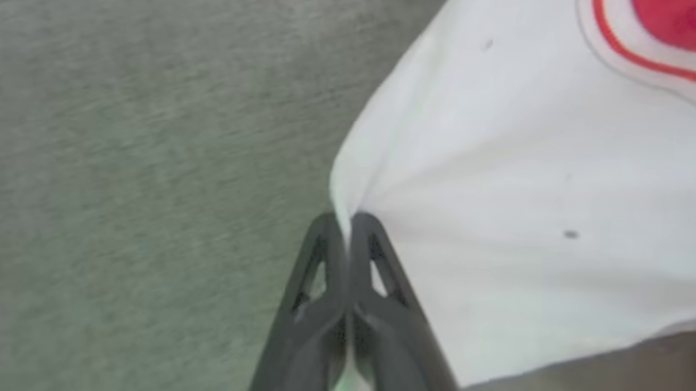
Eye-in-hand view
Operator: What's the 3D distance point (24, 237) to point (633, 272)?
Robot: roughly 0.146 metres
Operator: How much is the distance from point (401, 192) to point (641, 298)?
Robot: My estimate is 0.065 metres.
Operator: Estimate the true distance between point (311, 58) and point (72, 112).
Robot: 0.060 metres or so.
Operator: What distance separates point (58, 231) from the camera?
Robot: 0.128 metres.
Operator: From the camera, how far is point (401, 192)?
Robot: Somewhere near 0.115 metres.
